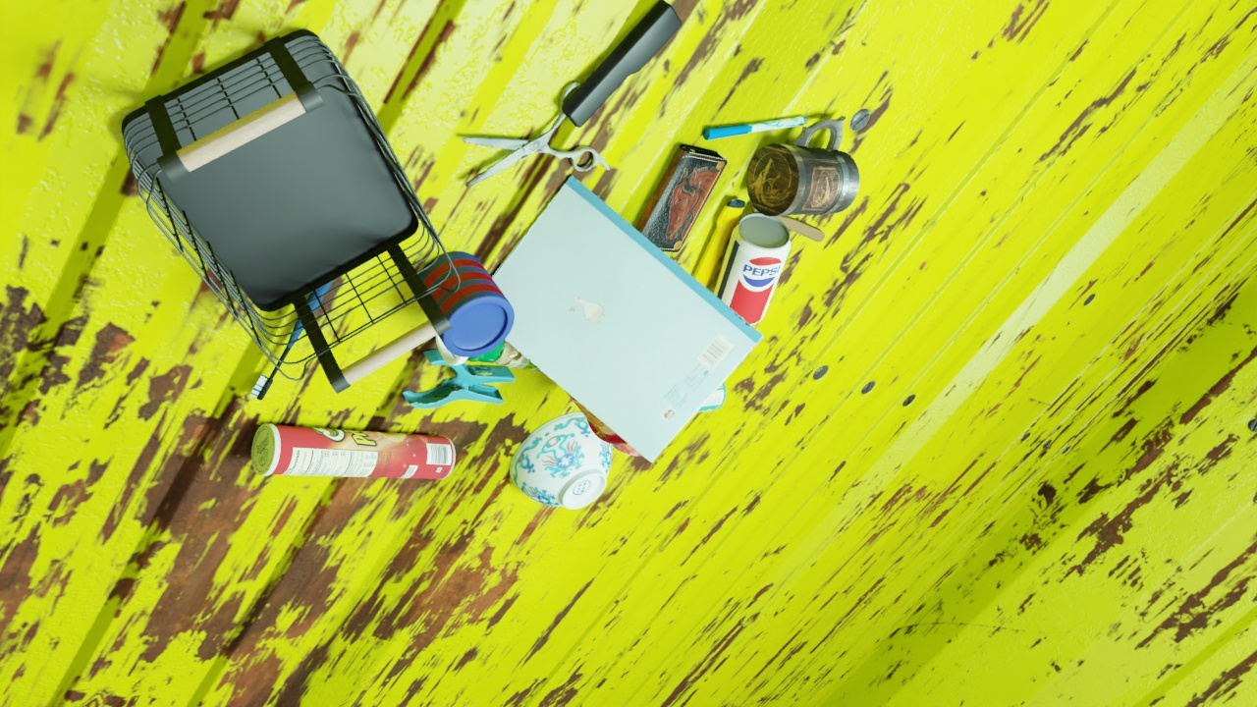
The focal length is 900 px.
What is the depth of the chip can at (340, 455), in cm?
96.8
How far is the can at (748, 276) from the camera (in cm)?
109.0
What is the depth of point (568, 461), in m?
1.143
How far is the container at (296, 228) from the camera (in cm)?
69.5
